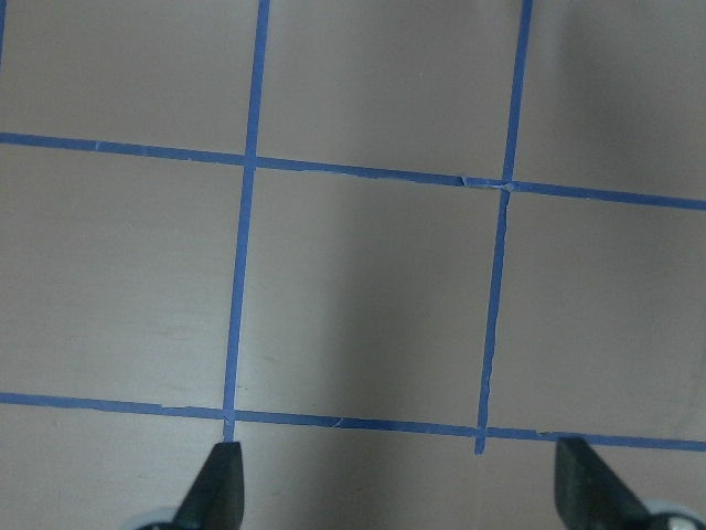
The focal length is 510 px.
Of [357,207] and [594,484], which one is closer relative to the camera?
[594,484]

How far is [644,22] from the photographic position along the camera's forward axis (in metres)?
0.496

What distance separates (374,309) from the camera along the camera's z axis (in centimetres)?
49.1

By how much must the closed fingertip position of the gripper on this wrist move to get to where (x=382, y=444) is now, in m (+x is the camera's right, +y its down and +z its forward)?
(0.013, 0.114, 0.333)

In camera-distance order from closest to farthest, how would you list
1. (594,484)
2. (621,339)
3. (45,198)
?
1. (594,484)
2. (45,198)
3. (621,339)

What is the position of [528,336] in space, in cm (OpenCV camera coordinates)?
(16.8, 6.7, 49.8)

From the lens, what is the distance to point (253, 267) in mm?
484

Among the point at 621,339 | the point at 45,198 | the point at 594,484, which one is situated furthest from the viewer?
the point at 621,339

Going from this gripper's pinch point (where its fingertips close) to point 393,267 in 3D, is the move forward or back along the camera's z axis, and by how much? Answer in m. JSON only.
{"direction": "forward", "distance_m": 0.330}

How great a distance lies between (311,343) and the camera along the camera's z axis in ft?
1.603

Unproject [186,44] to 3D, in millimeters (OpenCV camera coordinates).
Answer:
(-157, -206, 475)

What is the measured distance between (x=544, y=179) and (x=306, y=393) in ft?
1.012

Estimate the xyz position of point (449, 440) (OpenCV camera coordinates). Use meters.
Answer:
(0.091, 0.168, 0.497)

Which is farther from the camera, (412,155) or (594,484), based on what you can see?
(412,155)

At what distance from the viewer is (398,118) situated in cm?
48.7

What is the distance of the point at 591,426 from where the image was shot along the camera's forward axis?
0.504 meters

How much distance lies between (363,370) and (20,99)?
405 millimetres

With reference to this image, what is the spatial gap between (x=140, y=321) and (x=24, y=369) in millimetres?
116

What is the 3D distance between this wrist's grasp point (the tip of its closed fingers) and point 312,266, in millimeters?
336

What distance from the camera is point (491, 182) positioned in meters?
0.493

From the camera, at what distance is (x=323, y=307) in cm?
48.8

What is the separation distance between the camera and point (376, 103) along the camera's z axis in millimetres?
485

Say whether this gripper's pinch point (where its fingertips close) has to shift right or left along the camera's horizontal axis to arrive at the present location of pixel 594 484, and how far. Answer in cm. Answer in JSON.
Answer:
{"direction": "right", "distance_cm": 4.4}

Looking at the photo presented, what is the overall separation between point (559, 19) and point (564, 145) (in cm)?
12.1

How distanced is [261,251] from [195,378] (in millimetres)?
135

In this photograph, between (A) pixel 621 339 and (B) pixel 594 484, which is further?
(A) pixel 621 339

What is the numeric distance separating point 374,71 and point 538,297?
0.268 metres
